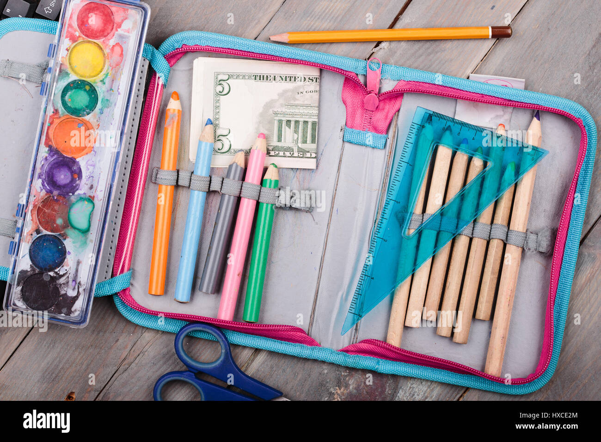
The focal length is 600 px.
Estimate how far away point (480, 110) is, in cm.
39.8
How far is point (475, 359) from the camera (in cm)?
40.1
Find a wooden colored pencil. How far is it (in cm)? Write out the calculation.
Pixel: (511, 258)
Opposite edges: (492, 374), (536, 110)
Span in pixels = sqrt((536 - 492)^2 + (374 - 110)^2) = 268 px
Real span: about 17.4 cm
Depth = focal length * real span / span in pixels = 600 * 17.4 / 268 = 39.0 cm
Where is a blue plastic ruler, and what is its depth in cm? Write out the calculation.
Pixel: (444, 221)
Opposite edges: (342, 332), (490, 130)
Span in pixels = sqrt((490 - 342)^2 + (332 - 130)^2) = 250 px
Real span: about 16.4 cm
Depth = focal length * real span / span in pixels = 600 * 16.4 / 250 = 39.4 cm
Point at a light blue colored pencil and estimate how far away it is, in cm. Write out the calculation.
Pixel: (193, 217)
Opposite edges: (180, 300), (210, 118)
Span in pixels = sqrt((210 - 180)^2 + (300 - 118)^2) = 184 px
Real span: about 12.2 cm
Depth = focal length * real span / span in pixels = 600 * 12.2 / 184 = 39.8 cm
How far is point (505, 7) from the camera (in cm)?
41.6
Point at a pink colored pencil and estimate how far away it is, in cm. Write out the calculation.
Pixel: (242, 233)
Opposite edges: (226, 319), (262, 133)
Span in pixels = sqrt((262 - 226)^2 + (319 - 133)^2) = 189 px
Real span: about 12.5 cm
Depth = focal length * real span / span in pixels = 600 * 12.5 / 189 = 39.7 cm
